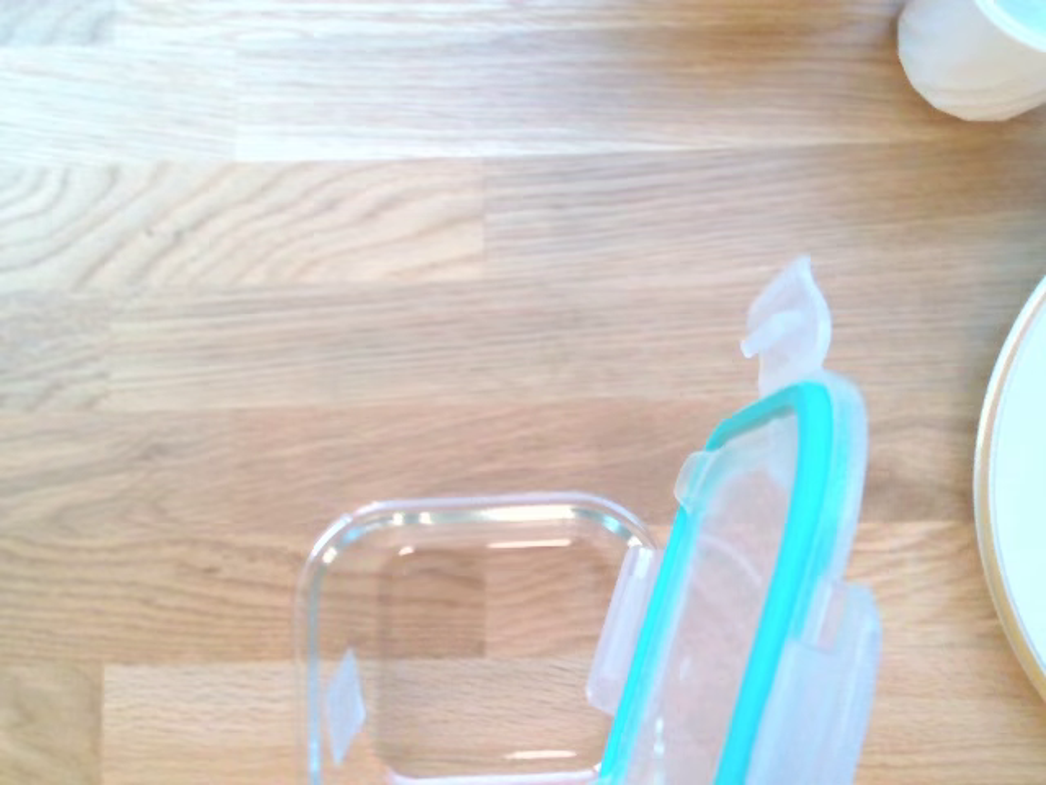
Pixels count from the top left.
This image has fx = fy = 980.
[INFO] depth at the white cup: 36.2 cm
